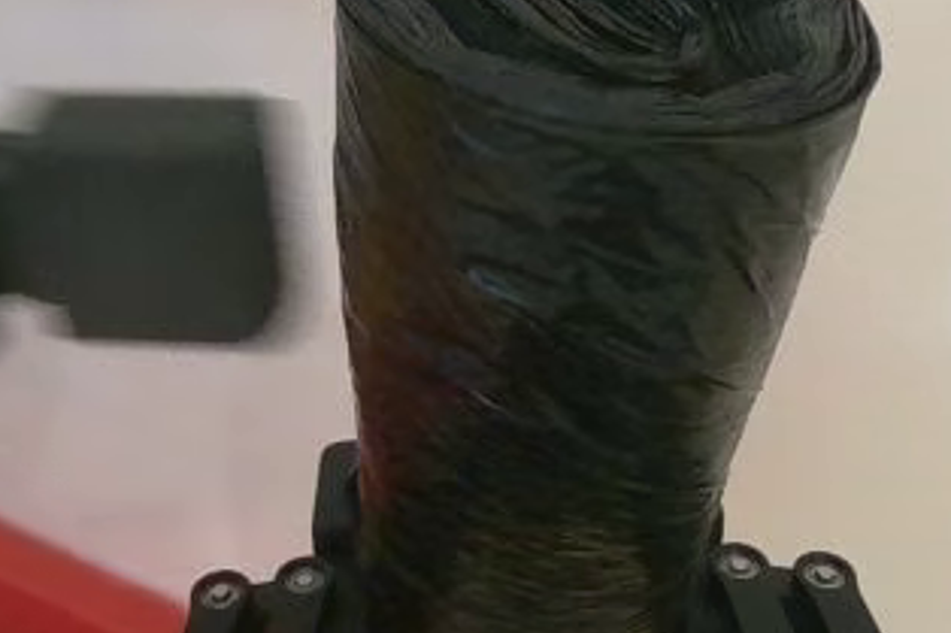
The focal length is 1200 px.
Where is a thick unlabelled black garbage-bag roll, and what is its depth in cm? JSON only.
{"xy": [561, 137], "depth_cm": 8.6}
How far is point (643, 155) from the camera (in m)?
0.09
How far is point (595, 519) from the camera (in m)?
0.12
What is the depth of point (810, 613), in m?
0.14
